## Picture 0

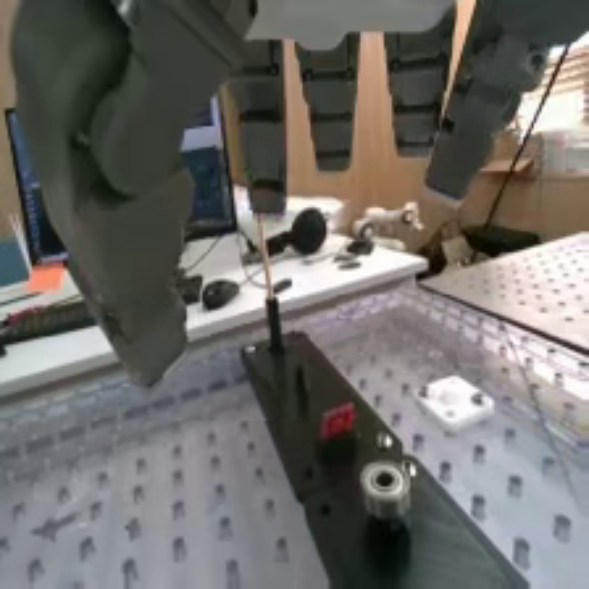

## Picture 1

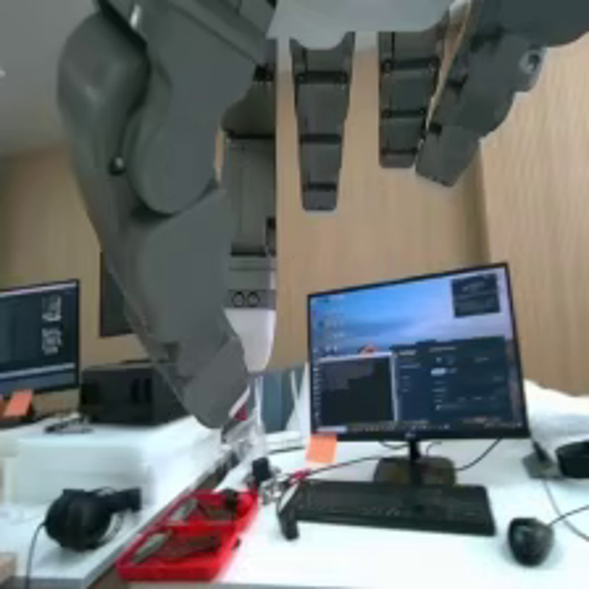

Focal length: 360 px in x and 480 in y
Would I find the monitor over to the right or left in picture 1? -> right
